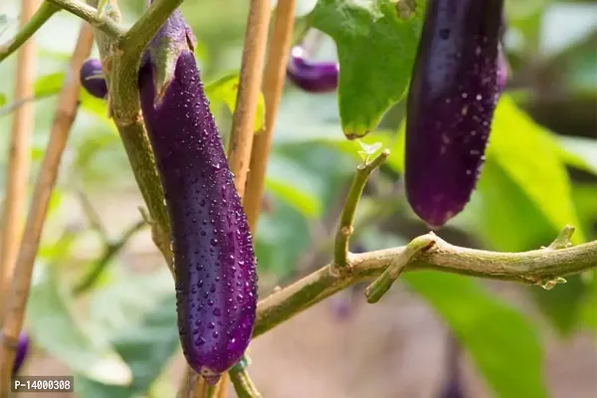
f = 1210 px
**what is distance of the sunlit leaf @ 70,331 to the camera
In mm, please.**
~867 millimeters

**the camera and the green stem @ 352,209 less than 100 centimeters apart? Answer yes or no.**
yes

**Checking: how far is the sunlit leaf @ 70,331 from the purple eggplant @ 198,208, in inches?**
~16.2 inches

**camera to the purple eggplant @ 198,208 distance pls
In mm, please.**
~485 millimeters

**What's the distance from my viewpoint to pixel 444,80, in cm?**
~44.6 centimeters

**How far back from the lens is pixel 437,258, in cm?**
~52.8 centimeters

